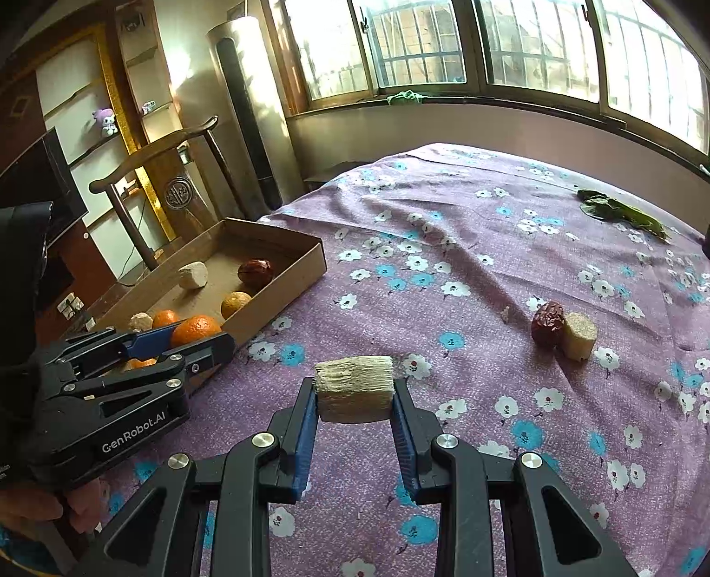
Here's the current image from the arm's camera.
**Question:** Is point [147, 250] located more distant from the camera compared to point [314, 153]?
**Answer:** No.

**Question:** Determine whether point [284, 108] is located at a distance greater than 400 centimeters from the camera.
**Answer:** No.

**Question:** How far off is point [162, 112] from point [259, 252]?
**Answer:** They're about 195.4 centimeters apart.

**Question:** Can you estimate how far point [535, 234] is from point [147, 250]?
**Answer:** Somewhere around 89.4 centimeters.

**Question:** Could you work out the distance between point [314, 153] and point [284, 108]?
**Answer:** My estimate is 43.4 centimeters.

